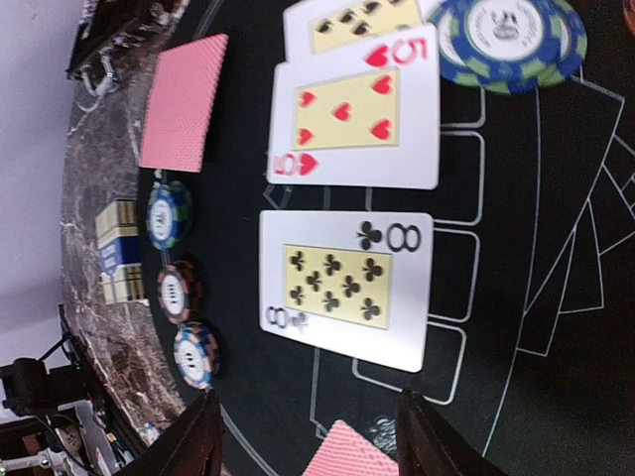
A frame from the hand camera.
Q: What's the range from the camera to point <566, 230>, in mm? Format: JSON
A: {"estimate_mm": 89}
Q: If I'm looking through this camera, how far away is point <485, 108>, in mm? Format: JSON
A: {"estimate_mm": 104}
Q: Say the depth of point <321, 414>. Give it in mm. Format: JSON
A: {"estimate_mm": 155}
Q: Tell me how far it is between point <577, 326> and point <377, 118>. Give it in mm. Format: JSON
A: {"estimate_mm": 106}
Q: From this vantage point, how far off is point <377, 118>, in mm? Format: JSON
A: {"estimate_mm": 125}
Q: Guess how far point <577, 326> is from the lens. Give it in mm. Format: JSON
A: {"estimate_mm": 86}
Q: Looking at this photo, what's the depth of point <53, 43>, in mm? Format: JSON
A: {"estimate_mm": 439}
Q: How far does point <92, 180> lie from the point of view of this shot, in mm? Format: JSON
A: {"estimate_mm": 367}
